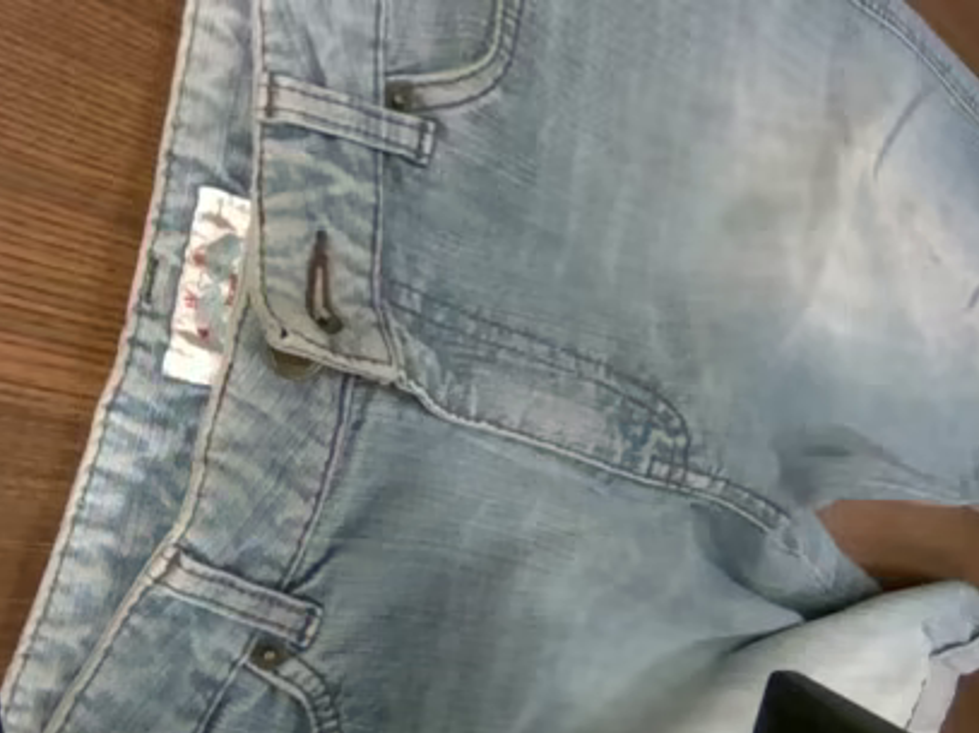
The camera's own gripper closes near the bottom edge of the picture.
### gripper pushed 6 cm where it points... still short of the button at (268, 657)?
yes

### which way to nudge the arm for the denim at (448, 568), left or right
Right!

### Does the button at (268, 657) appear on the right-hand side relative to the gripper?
no

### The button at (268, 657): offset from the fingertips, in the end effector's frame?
Go 3.4 cm left, 9.2 cm down and 11.2 cm forward.

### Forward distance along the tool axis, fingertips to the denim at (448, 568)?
The denim at (448, 568) is 15.1 cm ahead.

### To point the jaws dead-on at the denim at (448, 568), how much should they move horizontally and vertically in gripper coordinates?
Aligning the claw with the denim at (448, 568) in the gripper frame takes 2.3 cm right and 8.8 cm down.

